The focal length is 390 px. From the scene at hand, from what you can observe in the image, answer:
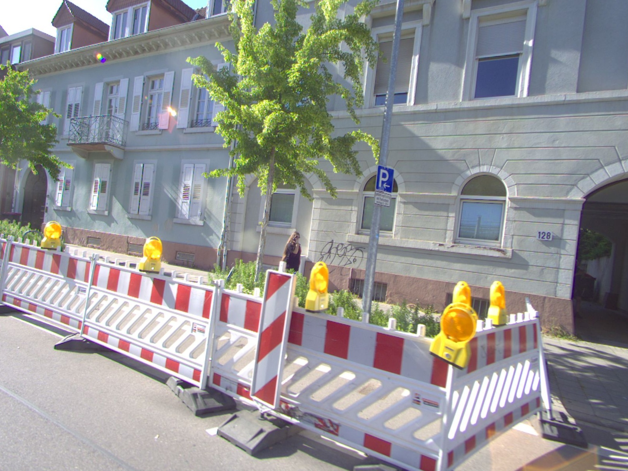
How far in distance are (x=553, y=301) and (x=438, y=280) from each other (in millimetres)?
2453

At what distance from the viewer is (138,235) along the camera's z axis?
1526 cm

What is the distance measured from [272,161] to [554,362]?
6.25 meters

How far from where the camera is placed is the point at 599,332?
10207mm

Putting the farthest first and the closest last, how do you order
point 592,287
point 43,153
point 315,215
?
1. point 592,287
2. point 43,153
3. point 315,215

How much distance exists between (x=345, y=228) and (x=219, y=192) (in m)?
4.94

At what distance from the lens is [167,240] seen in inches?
571

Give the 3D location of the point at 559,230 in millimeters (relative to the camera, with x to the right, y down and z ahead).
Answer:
(5476, -96, 9007)

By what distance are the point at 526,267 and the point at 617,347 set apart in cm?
226

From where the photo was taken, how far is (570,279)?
8.86 m

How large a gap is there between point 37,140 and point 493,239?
1470cm

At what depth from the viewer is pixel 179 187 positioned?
1445 centimetres

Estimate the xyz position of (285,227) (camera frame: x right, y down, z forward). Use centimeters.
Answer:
(-95, -24, 1261)

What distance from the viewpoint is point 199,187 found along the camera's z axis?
14.1m

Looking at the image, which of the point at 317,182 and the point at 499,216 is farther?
the point at 317,182

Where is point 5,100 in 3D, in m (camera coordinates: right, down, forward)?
(-10.27, -4.34, 12.47)

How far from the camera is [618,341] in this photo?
9.13 meters

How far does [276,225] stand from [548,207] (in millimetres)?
7493

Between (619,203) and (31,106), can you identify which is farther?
(31,106)

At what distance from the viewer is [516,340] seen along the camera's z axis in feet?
12.1

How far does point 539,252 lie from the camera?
9146 millimetres

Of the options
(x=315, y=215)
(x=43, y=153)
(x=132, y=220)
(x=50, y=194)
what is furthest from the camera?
(x=50, y=194)

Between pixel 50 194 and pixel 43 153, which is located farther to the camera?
pixel 50 194
